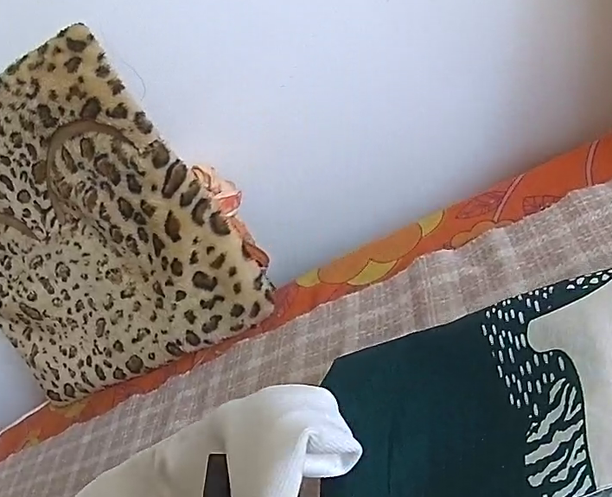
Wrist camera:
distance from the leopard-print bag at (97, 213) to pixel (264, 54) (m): 0.225
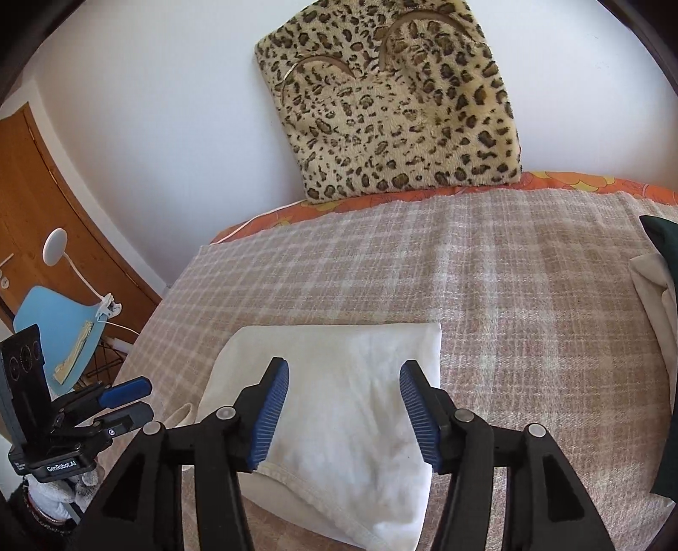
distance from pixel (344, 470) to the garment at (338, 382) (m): 0.060
